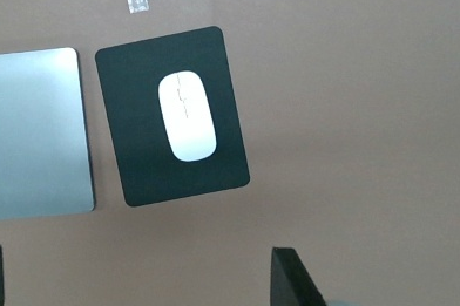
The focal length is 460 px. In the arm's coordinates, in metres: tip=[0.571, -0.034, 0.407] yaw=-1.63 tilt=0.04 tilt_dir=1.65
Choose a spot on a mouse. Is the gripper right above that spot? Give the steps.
Mouse: pixel (187, 116)
Going straight down, the gripper lands at: (172, 104)
Error right in the picture ≈ 0.019 m
Error up in the picture ≈ -0.016 m
Picture right, in the arm's axes = (cos(yaw), sin(yaw)) = (cos(-1.63), sin(-1.63)) = (-0.059, -0.998)
Picture up, in the arm's axes = (-sin(yaw), cos(yaw)) = (0.998, -0.059)
Move = error right × picture right + error up × picture up = 0.019 × (-0.059, -0.998) + (-0.016) × (0.998, -0.059) = (-0.017, -0.018) m
Target = tip + move = (0.571, -0.034) + (-0.017, -0.018) = (0.554, -0.052) m
Length of the move = √((-0.017)² + (-0.018)²) = 0.025 m
Lined up (within 0.02 m)? 0.025 ≥ 0.02, so no
